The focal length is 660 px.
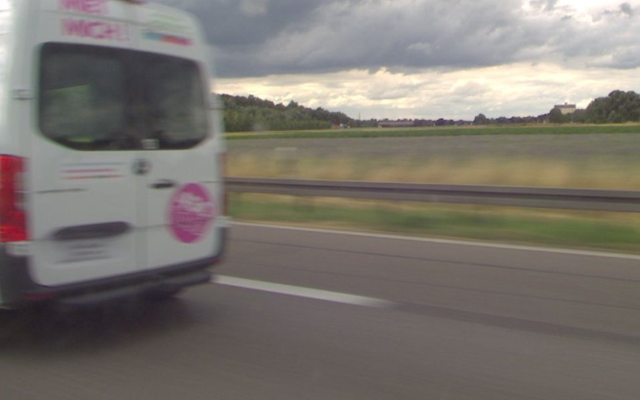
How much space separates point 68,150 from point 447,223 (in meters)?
7.54

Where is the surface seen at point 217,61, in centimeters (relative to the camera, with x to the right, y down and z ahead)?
(-71, -95, 477)

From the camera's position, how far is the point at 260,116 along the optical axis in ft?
18.5

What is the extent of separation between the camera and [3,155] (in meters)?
4.82

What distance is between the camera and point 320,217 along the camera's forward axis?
12221 millimetres

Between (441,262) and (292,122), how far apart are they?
11.6ft

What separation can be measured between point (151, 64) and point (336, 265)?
3117 millimetres

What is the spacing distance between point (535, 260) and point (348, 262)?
2308 mm

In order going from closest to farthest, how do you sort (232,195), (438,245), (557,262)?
(232,195)
(557,262)
(438,245)

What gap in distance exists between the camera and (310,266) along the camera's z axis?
8096mm

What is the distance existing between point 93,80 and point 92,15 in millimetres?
408

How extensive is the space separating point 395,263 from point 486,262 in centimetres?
112

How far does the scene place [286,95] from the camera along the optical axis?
5.41m

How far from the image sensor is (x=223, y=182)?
15.7 ft

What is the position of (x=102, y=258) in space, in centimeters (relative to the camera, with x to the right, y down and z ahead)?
(-123, 32, 408)

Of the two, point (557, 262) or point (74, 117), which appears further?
point (557, 262)

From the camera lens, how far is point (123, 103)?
423cm

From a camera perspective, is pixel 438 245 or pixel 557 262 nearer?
pixel 557 262

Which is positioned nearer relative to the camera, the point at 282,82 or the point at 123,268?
the point at 123,268

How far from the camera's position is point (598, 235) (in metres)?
9.20

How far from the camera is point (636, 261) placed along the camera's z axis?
7722 mm

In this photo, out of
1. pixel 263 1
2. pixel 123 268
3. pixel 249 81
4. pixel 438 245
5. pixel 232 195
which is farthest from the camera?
pixel 438 245

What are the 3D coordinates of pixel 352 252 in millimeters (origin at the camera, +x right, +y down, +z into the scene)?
(466, 672, 9005)
